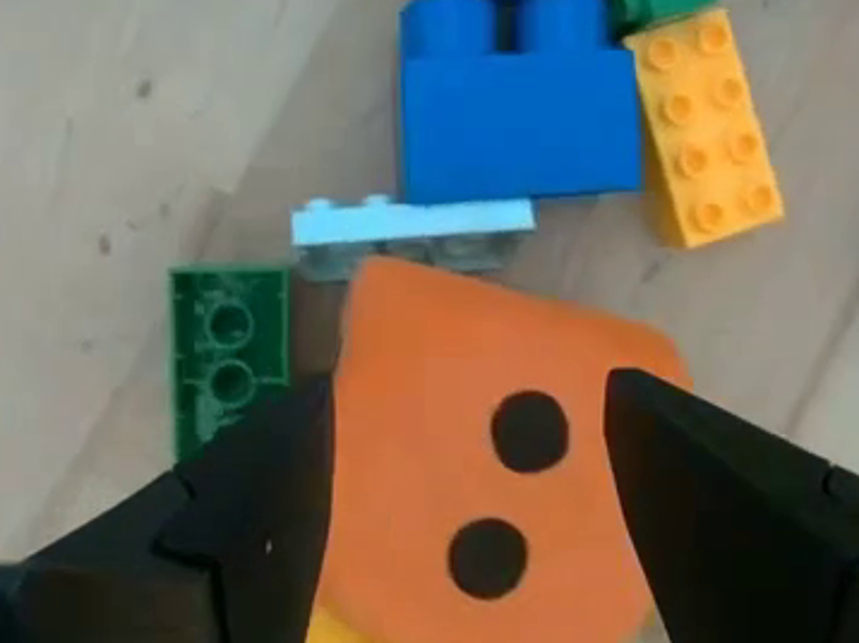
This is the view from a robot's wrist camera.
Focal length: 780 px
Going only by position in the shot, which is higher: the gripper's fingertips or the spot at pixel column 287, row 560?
the gripper's fingertips
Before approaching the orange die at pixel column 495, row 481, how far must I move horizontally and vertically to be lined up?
0.010m to the right; 0.038m down
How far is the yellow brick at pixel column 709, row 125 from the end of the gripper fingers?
0.146m
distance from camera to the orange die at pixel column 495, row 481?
0.154m
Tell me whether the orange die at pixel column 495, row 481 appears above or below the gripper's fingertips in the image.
below
